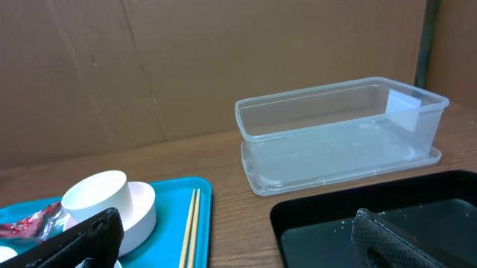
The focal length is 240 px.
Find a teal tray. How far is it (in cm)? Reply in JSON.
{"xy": [158, 252], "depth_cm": 31.6}
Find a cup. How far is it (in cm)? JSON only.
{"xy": [83, 197], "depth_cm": 31.7}
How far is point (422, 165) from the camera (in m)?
0.397
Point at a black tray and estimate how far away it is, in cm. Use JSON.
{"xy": [428, 203], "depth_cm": 32.1}
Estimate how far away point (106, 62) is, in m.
0.551
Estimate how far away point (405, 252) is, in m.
0.066
